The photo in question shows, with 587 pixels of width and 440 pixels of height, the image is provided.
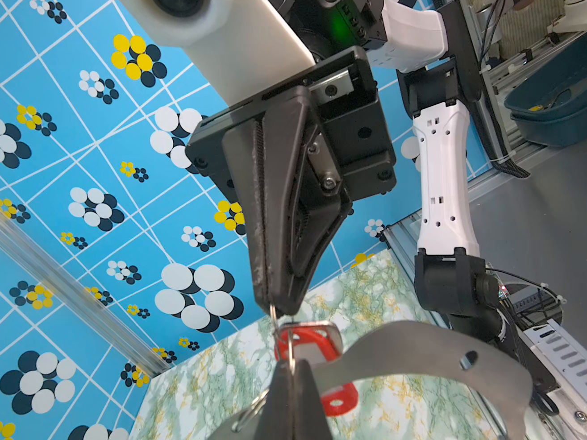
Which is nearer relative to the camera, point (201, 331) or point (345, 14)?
point (345, 14)

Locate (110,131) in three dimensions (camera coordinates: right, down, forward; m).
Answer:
(-0.373, -0.171, 0.596)

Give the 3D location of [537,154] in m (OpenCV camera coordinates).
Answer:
(0.522, -0.133, 0.641)

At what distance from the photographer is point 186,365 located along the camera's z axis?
0.82 meters

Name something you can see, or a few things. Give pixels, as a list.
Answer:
- red key tag (311, 339)
- keyring (422, 339)

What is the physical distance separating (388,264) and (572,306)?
12.08 inches

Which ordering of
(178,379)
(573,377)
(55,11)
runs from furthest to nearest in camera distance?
(178,379), (55,11), (573,377)

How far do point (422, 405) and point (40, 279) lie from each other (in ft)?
2.67

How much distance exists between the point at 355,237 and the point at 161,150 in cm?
47.2

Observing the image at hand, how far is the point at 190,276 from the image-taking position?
0.75 meters

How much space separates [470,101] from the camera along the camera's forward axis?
0.40 m

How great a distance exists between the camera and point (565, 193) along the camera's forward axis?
540mm

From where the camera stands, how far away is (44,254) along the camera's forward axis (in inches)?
27.42

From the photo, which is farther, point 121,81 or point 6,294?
point 6,294

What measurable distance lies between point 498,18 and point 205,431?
93.2cm

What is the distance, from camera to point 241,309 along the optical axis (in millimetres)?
799

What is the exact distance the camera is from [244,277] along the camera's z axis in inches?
29.88

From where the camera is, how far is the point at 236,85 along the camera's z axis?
0.15m
